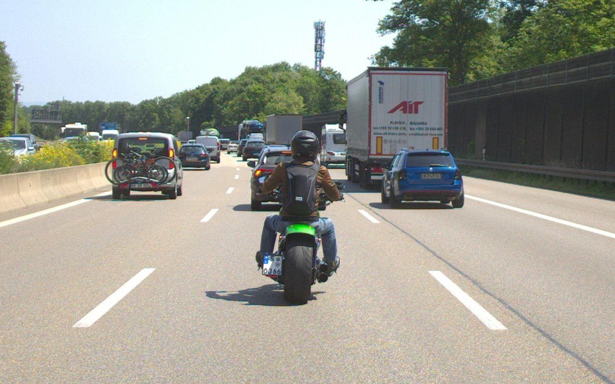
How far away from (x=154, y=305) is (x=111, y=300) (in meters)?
0.60

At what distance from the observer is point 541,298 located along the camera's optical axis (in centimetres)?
1545

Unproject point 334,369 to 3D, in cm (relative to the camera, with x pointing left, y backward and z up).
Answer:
(-18, -1051, -119)

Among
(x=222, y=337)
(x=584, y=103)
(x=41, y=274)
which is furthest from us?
(x=584, y=103)

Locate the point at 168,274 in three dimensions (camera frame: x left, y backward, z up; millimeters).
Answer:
(1618, -18091, -959)

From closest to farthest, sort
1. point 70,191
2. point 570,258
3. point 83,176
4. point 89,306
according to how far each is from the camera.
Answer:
point 89,306 → point 570,258 → point 70,191 → point 83,176

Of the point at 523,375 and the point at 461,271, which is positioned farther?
the point at 461,271

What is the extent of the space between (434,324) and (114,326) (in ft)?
8.86

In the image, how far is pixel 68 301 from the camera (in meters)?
14.9

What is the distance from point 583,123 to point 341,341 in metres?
50.7

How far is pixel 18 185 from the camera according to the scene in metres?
33.7

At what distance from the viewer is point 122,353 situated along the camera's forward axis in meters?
11.3

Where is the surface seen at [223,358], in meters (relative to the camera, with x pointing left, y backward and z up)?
(0.59, -10.96, -1.17)

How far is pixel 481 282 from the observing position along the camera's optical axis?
56.8ft

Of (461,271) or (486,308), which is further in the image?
(461,271)

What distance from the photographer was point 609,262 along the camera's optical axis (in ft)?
65.6

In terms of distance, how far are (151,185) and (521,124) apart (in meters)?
38.3

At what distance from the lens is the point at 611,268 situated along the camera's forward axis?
1919cm

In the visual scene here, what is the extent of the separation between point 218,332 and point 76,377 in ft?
8.76

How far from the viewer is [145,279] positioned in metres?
17.4

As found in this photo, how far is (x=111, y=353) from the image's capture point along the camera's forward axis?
11261mm

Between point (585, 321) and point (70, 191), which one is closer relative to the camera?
point (585, 321)

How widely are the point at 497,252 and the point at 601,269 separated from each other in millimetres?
3110
